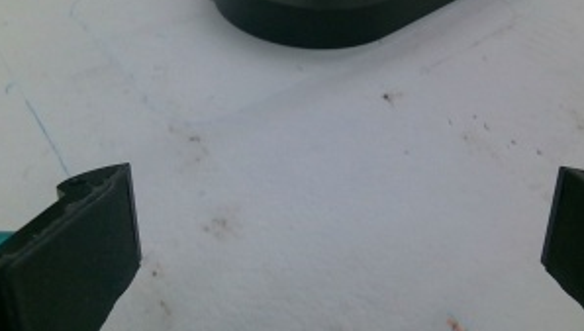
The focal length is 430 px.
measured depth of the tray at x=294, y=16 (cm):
26.2
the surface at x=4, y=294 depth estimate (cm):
5.5
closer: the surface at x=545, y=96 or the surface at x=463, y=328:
surface at x=463, y=328
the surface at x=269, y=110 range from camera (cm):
24.2
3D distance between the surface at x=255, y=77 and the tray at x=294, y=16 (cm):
4.5
